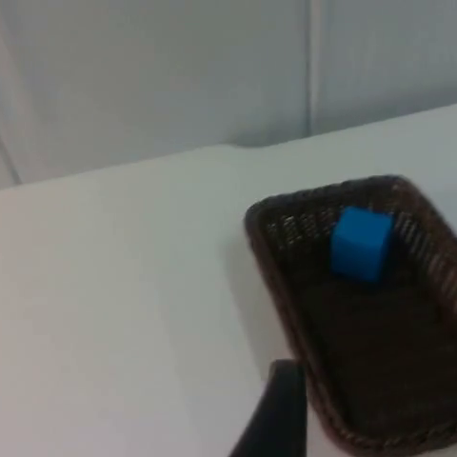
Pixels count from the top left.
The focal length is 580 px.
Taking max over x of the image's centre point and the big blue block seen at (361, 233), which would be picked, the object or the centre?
the object

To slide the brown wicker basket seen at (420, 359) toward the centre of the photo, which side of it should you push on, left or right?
right

